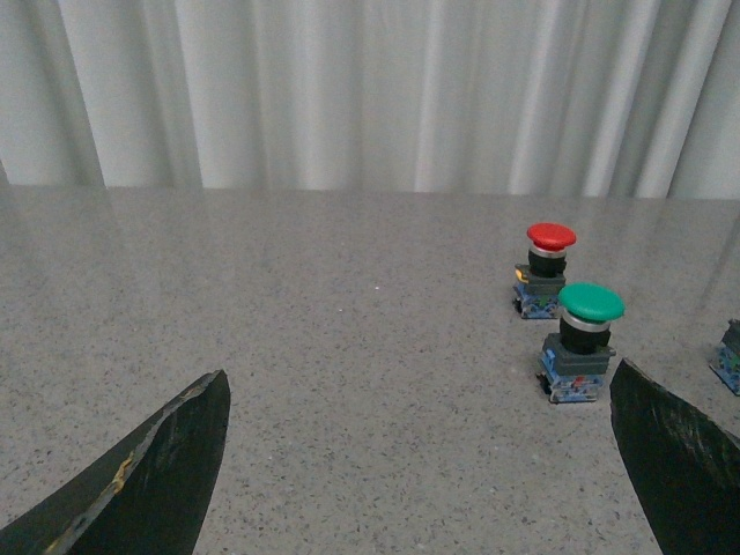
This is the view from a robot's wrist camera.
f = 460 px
**Which is nearer to the camera, would you say: the green button located at 590,304 or the surface at 178,231? Answer in a sentence.**
The green button located at 590,304 is closer to the camera.

**Which is nearer to the camera, would you say: the surface at 468,356 or the surface at 30,101? Answer in a sentence.**
The surface at 468,356 is closer to the camera.

**Which is nearer to the camera, would you say: the surface at 377,495 or the surface at 412,52? Answer in a sentence.**
The surface at 377,495 is closer to the camera.

**Checking: how far is the green button located at 590,304 from the surface at 468,356? Tell me briefly.**
About 10.3 centimetres apart.

